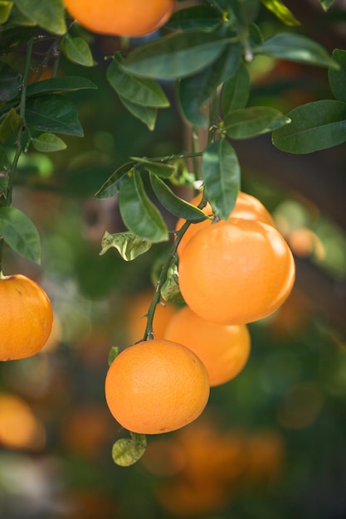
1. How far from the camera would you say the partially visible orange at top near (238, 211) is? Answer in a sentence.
From the viewpoint of this photo, the partially visible orange at top near (238, 211) is 78.0 cm away.
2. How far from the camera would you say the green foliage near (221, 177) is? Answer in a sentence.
From the viewpoint of this photo, the green foliage near (221, 177) is 67.4 cm away.
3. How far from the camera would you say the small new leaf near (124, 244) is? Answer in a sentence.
From the viewpoint of this photo, the small new leaf near (124, 244) is 75.5 cm away.
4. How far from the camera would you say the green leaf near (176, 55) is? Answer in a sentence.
From the viewpoint of this photo, the green leaf near (176, 55) is 64.3 cm away.
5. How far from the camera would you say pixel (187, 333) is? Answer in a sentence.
From the viewpoint of this photo, pixel (187, 333) is 83.6 cm away.
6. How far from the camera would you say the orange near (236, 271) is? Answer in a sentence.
From the viewpoint of this photo, the orange near (236, 271) is 71.1 cm away.
